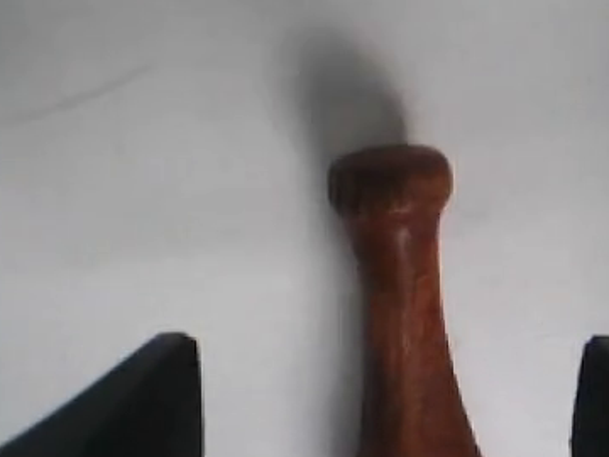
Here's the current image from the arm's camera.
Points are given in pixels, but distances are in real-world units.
Query: How far is it from point (200, 346) over to point (0, 273)? No need to be exact.
Result: 4 centimetres.
Query: How much farther into the scene does point (200, 346) lie than point (180, 417)? No need to be exact.
Result: 7 centimetres.
Query: Can you estimate how far point (34, 258) is from point (550, 58)? No need to be exact.
Result: 11 centimetres.
Query: Quick one: depth of point (176, 193)? No need to be exact.
Result: 17 centimetres.
Query: What's the distance to point (34, 258) from the camera position? No need to be exact.
Result: 17 centimetres.
Query: Checking: how far is point (530, 246) from my camera right now? No need to be exact.
Result: 18 centimetres.
Query: camera to point (0, 273) distance pls
No need to be exact.
Result: 17 centimetres.
Query: Give me the range from the camera to point (550, 58). No need to be exact.
Result: 18 centimetres.
